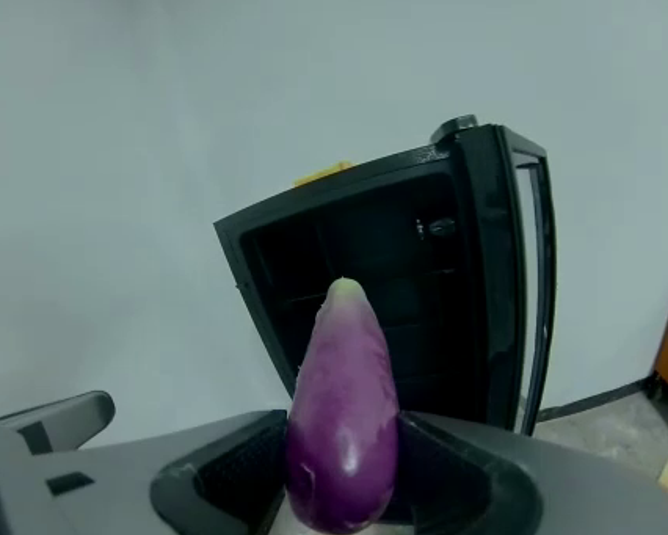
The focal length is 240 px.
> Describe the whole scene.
A gripper with dark pads holds a purple eggplant with a pale tip. Behind it is a black box-like appliance with its door open, appearing tilted in front of a plain pale wall. A bit of grey floor shows at the lower right, and something yellow sits on top of the appliance.
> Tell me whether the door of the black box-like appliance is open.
Yes, it's open.
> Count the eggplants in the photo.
One eggplant.
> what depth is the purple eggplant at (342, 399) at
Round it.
8 centimetres
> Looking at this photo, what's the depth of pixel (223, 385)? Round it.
86 centimetres
